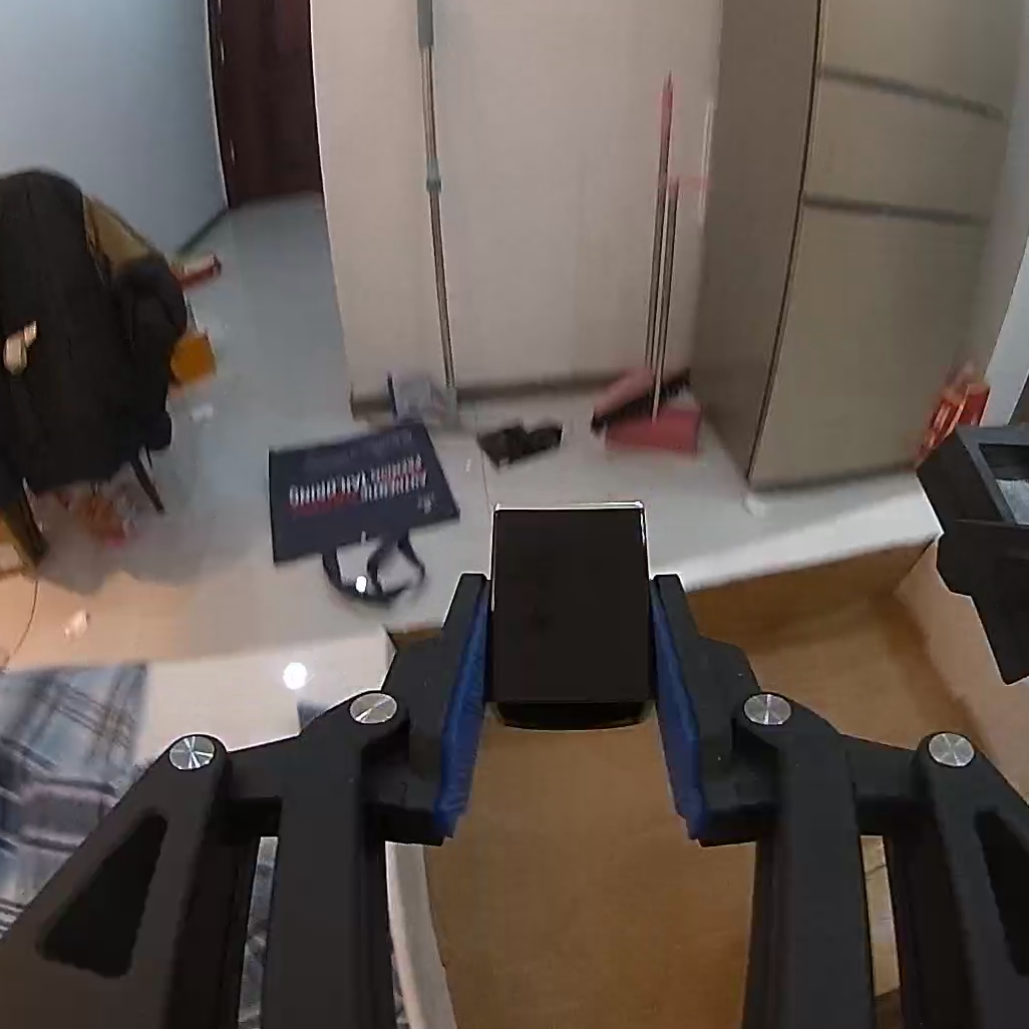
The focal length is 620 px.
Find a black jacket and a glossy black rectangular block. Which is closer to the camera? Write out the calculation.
Black jacket: pixel (85, 332), depth ≈ 87.3 cm
Glossy black rectangular block: pixel (568, 659), depth ≈ 10.3 cm
Comparison: 10.3 < 87.3
Closer to the camera: glossy black rectangular block
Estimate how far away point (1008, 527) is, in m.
0.117
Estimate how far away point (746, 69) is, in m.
1.132
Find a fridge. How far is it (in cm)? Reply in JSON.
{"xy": [871, 156], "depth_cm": 97.1}
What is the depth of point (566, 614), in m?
0.108
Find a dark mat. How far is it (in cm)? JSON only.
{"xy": [359, 493], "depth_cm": 139.4}
